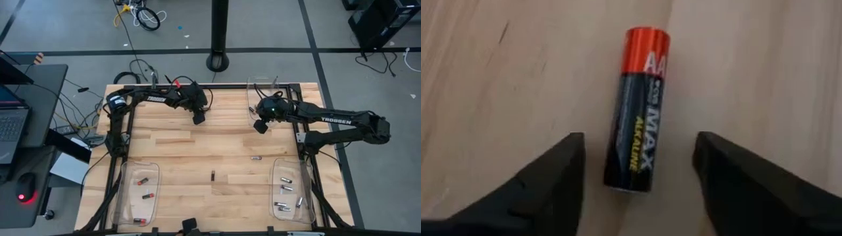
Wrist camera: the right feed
Q1. What's the real length of the red-banded battery @ x=638, y=109, longest dimension? Reply in plain English.
A1. It's 46 mm long.

Q2. For a two-finger grasp, how wide is the red-banded battery @ x=638, y=109? Reply in plain English.
A2. 13 mm

Q3. I'd like the distance from the camera to the red-banded battery @ x=638, y=109. Reply in plain English.
A3. Roughly 96 mm from the viewpoint.

